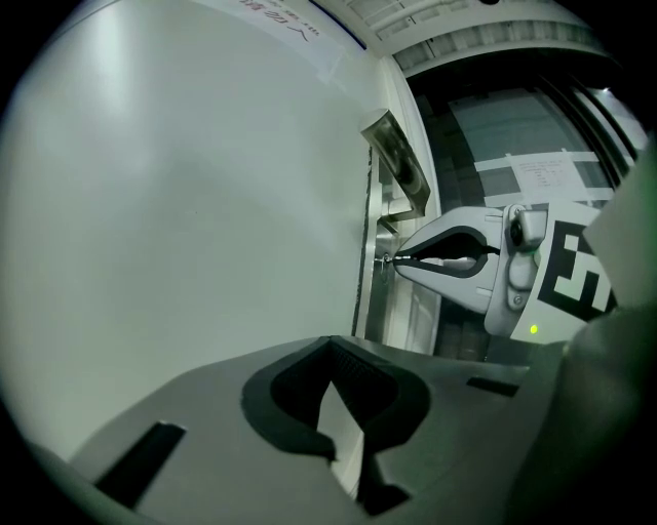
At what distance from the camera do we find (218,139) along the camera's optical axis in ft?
0.228

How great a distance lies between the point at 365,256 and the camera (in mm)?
168

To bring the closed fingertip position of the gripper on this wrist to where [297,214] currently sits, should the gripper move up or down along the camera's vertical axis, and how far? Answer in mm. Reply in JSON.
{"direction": "up", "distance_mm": 89}

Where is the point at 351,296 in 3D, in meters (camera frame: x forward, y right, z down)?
(0.156, 0.022, 0.036)

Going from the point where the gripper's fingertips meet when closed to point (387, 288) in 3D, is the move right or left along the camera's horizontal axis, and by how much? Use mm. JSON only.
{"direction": "right", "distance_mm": 64}

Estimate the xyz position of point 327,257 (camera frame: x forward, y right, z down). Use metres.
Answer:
(0.134, -0.002, -0.003)

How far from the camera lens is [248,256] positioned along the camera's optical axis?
8.8 cm

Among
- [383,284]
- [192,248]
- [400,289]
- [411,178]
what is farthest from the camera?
[400,289]

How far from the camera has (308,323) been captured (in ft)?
0.388

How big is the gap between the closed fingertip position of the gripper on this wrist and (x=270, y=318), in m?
0.052

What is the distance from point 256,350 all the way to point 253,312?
2.6 cm

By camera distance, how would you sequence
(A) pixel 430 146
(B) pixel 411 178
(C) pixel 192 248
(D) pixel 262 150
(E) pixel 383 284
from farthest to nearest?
(A) pixel 430 146 → (E) pixel 383 284 → (B) pixel 411 178 → (D) pixel 262 150 → (C) pixel 192 248

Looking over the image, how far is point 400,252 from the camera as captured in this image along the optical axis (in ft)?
0.517

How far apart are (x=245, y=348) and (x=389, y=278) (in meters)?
0.170

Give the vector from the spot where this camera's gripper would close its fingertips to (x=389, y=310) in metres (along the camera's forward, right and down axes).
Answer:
(0.082, 0.071, 0.011)

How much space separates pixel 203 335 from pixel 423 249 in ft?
0.612

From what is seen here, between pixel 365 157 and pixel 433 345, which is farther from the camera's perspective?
pixel 433 345

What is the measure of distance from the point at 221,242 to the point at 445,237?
0.176 m

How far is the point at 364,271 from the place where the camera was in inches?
6.52

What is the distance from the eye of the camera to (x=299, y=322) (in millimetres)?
112

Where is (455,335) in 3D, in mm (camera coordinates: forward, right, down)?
(352, 363, 216)

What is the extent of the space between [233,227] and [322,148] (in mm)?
114

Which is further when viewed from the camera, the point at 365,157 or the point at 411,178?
the point at 365,157

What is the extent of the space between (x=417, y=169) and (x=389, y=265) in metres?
0.113

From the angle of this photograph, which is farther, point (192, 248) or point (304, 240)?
point (304, 240)

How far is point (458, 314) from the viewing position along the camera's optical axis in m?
0.367

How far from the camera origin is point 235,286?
82mm
